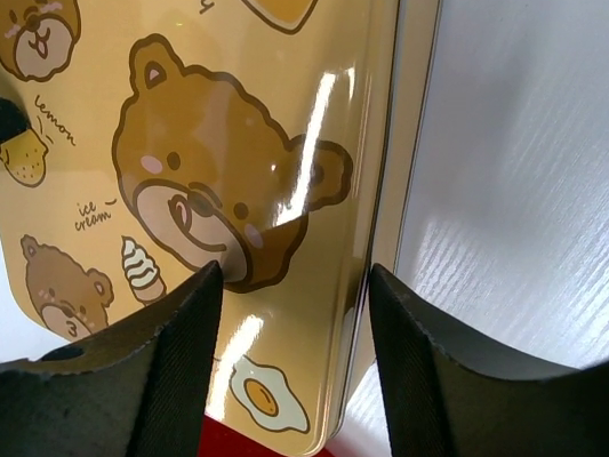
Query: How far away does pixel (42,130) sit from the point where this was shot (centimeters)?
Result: 16.9
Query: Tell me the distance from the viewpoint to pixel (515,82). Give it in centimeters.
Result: 14.3
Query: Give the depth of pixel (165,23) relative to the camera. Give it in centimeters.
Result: 12.6
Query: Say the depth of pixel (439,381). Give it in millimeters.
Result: 72
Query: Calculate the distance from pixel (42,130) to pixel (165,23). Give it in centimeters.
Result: 7.7
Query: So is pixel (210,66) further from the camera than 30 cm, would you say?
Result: No
